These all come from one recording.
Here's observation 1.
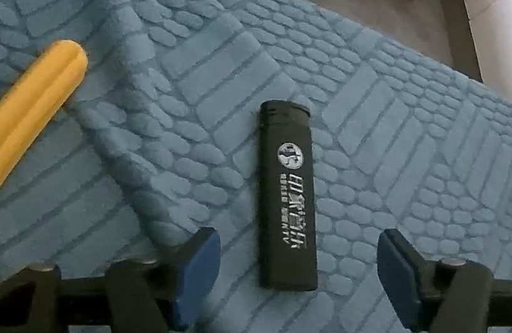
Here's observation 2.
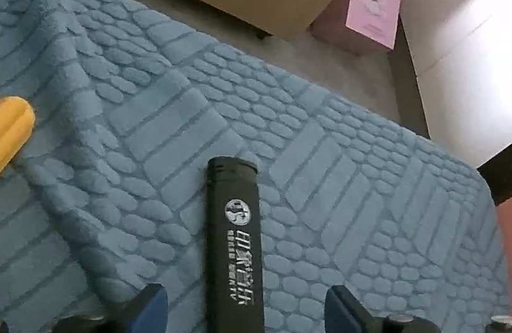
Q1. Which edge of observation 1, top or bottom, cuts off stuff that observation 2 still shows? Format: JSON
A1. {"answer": "top"}

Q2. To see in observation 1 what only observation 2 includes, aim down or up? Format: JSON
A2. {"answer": "up"}

